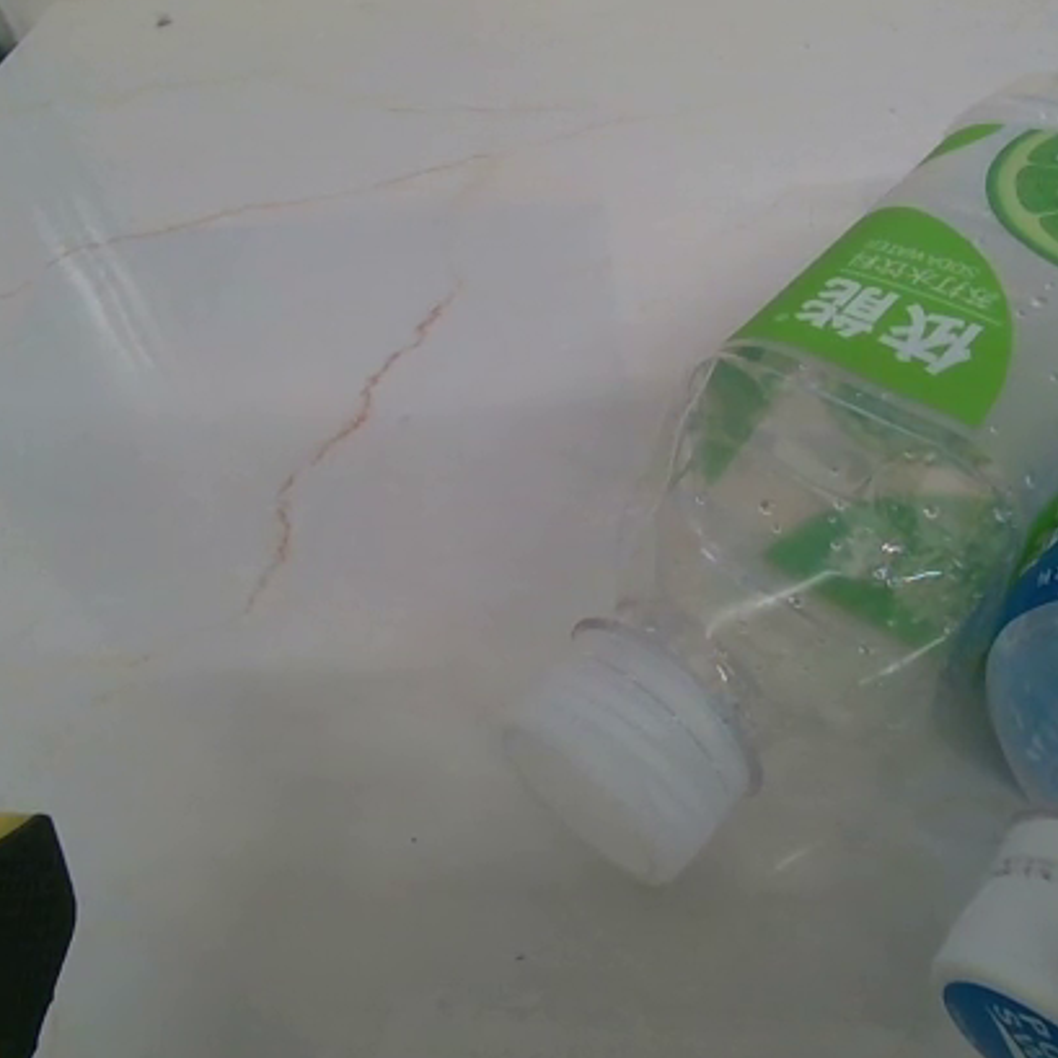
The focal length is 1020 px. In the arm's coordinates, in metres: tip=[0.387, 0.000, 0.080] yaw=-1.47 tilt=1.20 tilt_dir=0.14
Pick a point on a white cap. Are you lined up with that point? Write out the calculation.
White cap: at (622, 743)
Spot straight below the gripper: (624, 1052)
Error right in the picture ≈ 0.004 m
Error up in the picture ≈ 0.024 m
Picture right, in the arm's axes = (cos(yaw), sin(yaw)) = (cos(-1.47), sin(-1.47)) = (0.101, -0.995)
Picture up, in the arm's axes = (-sin(yaw), cos(yaw)) = (0.995, 0.101)
Move = error right × picture right + error up × picture up = 0.004 × (0.101, -0.995) + 0.024 × (0.995, 0.101) = (0.024, -0.002) m
Target = tip + move = (0.387, 0.000) + (0.024, -0.002) = (0.411, -0.002) m
Distance to move = √(0.024² + (-0.002)²) = 0.024 m
Lined up (within 0.02 m)? 0.024 ≥ 0.02, so no
